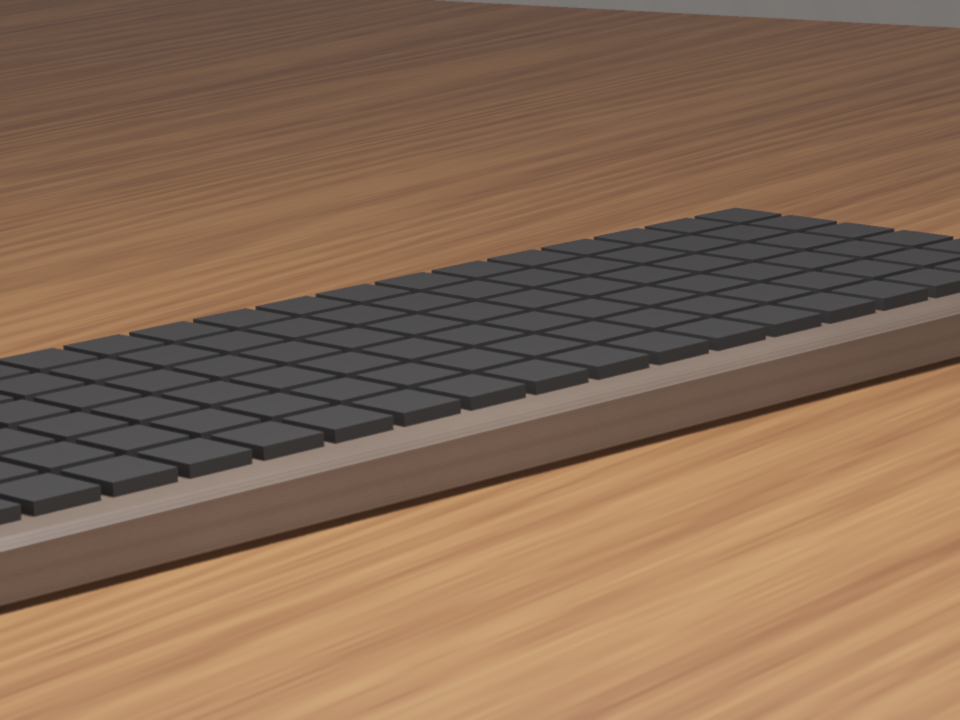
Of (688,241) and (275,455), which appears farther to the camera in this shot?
(688,241)

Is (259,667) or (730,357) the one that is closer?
(259,667)

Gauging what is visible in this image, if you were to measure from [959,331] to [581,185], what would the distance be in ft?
0.936

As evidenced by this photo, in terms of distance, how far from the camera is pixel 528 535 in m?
0.747

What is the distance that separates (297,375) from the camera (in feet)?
2.685

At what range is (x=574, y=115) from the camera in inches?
51.32

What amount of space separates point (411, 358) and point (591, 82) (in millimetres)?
563

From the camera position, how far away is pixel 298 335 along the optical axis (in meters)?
0.861

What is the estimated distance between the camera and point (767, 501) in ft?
2.520

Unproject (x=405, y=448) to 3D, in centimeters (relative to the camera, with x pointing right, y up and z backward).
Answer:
(-1.5, -1.8, -76.8)

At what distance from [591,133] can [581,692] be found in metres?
0.633

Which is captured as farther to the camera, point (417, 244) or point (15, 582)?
point (417, 244)

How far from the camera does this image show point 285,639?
2.231 feet

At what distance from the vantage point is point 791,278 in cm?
91.0

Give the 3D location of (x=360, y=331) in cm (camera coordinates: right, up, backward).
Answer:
(-2.7, 0.6, -86.3)

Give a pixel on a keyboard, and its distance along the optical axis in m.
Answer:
(443,385), 0.804 m

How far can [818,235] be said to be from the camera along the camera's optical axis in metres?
0.966
